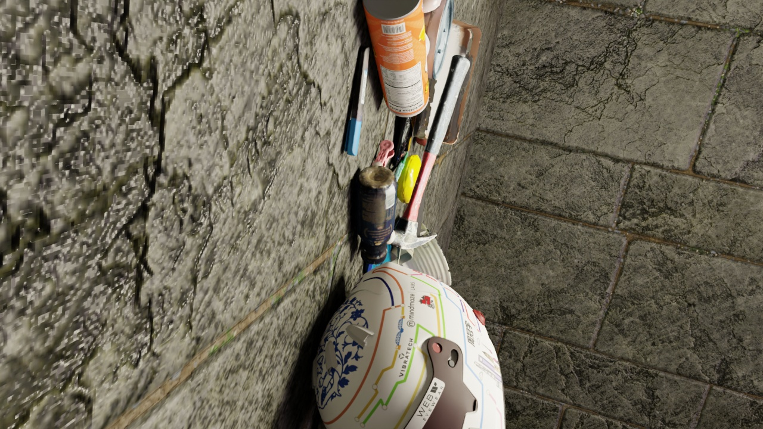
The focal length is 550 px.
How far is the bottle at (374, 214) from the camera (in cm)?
76.7
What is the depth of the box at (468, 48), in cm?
94.9
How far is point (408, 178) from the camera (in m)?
1.000
